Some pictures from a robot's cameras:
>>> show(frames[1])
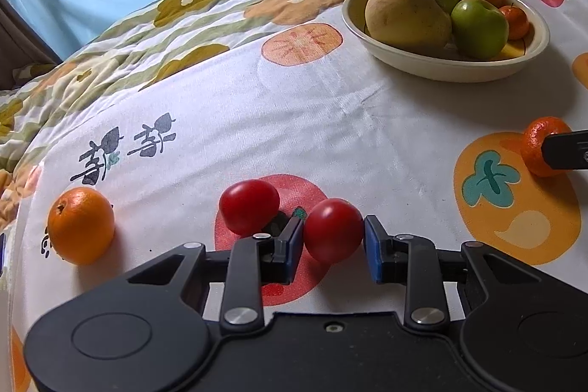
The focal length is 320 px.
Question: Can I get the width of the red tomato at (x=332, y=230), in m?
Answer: 0.031 m

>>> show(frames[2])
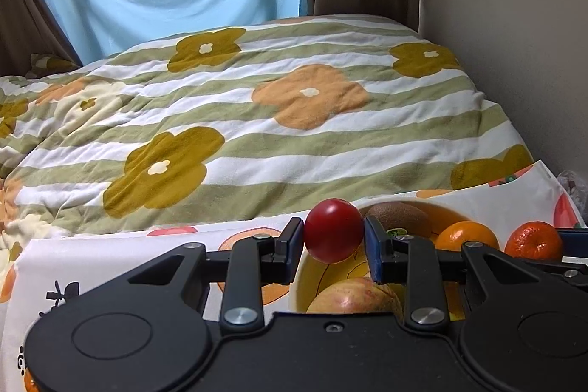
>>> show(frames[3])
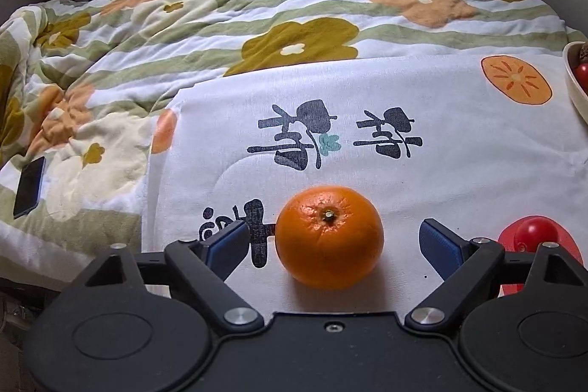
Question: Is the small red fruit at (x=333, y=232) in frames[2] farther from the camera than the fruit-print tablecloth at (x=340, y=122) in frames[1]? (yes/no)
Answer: no

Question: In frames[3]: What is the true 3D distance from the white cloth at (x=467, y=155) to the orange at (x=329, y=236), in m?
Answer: 0.138 m

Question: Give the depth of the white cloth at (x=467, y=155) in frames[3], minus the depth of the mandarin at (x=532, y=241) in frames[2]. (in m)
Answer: 0.078 m

